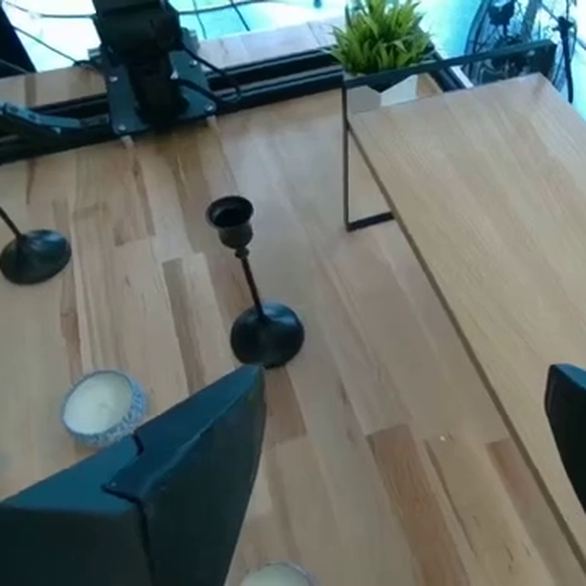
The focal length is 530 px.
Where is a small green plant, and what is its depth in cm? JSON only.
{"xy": [383, 39], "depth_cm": 57.3}
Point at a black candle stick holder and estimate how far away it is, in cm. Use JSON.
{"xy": [36, 253], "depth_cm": 53.5}
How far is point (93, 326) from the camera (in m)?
0.509
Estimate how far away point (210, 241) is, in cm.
57.0
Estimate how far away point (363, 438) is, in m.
0.448
